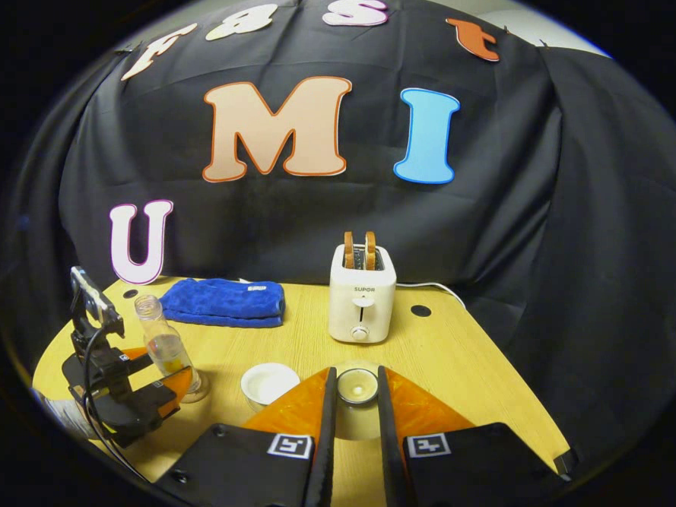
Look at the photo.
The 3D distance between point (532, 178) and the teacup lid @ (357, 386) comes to 776 mm.
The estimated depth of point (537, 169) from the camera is 512 mm.
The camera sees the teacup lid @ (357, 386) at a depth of 123 mm.
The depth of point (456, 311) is 582 mm.
